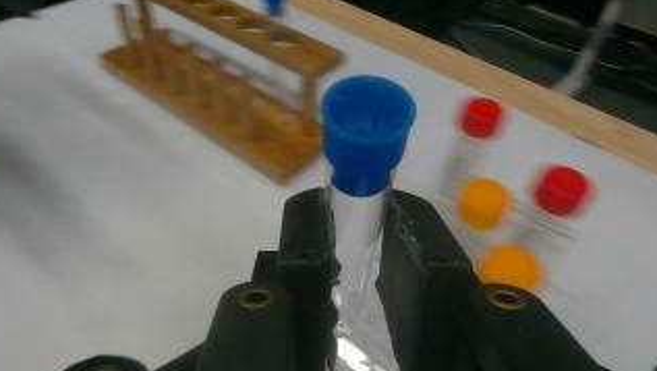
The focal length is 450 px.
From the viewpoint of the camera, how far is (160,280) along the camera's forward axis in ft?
0.91

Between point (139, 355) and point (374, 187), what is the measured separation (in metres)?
0.22

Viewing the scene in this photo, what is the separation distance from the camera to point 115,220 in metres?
0.31

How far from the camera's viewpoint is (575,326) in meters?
0.28

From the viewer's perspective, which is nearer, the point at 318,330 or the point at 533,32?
the point at 318,330

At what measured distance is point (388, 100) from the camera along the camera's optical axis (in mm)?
68

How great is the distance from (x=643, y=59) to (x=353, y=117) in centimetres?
212.1

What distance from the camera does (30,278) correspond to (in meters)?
0.27

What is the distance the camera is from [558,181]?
7.13 inches

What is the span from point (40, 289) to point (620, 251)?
15.33 inches

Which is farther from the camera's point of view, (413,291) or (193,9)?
(193,9)

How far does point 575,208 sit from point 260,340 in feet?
0.52

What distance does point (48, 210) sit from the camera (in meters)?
0.31

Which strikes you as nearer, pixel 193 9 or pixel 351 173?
pixel 351 173

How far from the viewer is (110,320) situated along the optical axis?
25.5 cm

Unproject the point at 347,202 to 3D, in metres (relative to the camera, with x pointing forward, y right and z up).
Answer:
(0.079, 0.003, -0.003)

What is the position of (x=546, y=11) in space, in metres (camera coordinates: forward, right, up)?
(2.031, 0.947, 0.758)

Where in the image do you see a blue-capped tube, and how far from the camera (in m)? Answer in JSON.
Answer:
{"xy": [365, 179], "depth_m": 0.072}
